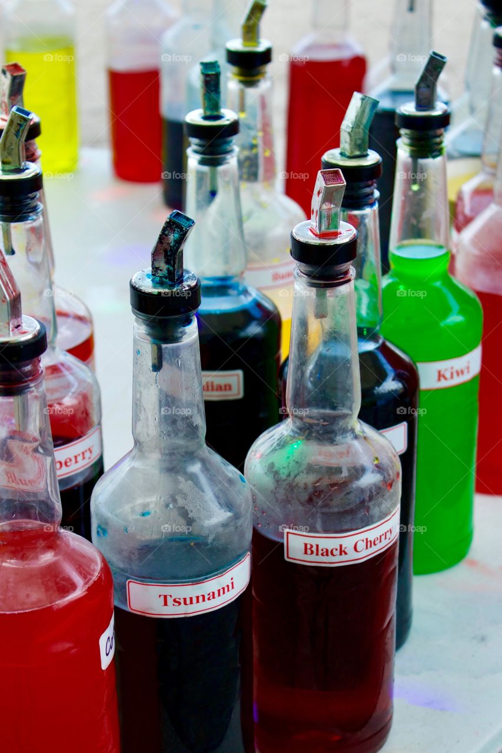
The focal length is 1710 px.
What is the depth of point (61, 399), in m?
1.082
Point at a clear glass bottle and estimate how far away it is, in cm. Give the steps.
Pixel: (434, 331)
Endpoints: (430, 56), (449, 565)
Span in the image = √((449 − 430)² + (565 − 56)²) = 509 px
True span ≈ 35.0 cm
Distance from the camera = focal length × true span / span in the image = 1710 × 35.0 / 509 = 117.6 cm
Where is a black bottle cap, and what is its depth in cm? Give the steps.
Pixel: (167, 275)
Endpoints: (158, 317), (180, 212)
Span in the image = √((180 − 158)² + (317 − 212)²) = 107 px
True span ≈ 5.7 cm
Distance from the camera = focal length × true span / span in the image = 1710 × 5.7 / 107 = 91.1 cm
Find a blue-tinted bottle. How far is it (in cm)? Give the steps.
Pixel: (225, 285)
Endpoints: (203, 62), (243, 466)
Span in the image = √((243 − 203)² + (466 − 62)²) = 406 px
True span ≈ 26.8 cm
Distance from the camera = focal length × true span / span in the image = 1710 × 26.8 / 406 = 112.9 cm
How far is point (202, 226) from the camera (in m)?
1.096
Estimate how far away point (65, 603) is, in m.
0.903
